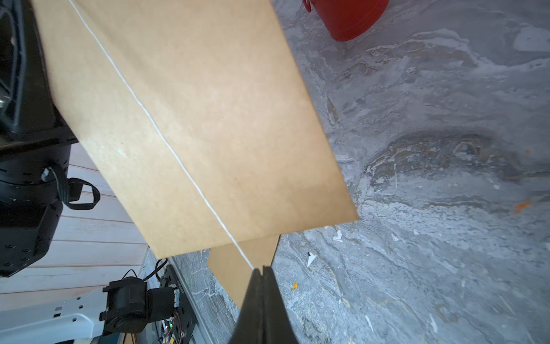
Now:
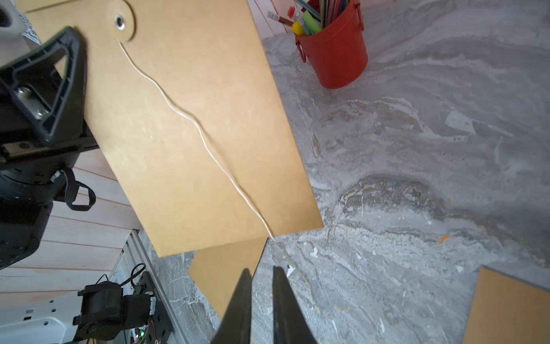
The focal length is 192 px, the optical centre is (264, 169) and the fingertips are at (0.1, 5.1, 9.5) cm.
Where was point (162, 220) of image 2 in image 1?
[153, 217]
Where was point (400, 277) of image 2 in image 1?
[456, 262]
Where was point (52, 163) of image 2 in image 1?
[37, 160]
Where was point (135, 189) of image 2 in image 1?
[119, 182]
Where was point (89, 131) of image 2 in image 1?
[62, 118]
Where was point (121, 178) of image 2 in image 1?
[103, 170]
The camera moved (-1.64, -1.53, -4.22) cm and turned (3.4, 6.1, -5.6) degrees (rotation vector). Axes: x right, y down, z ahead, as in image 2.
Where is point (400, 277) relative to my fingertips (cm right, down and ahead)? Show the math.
Same point in image 1: (456, 262)
Lens distortion: small
With the camera's turn undone = (456, 262) rotated by (-3.4, -6.1, 5.6) degrees = (415, 284)
Parallax in x = 415 - 400 = 15 px
Pixels from centre = 415 - 264 = 151 px
Depth = (focal length · move right - pixels from centre · move ahead) / parallax = (192 · (-1.64) - 151 · (-4.22)) / 15 = (-314.88 - (-637.22)) / 15 = 322.34 / 15 = 21.5 cm
Right of the camera ≈ 15.3 cm
Down from the camera ≈ 11.3 cm
From the fingertips = (right, down, depth) - fingertips = (15.3, 11.3, 21.5) - (0.1, 5.1, 9.5) = (15.2, 6.2, 12.0) cm
Between the fingers? no
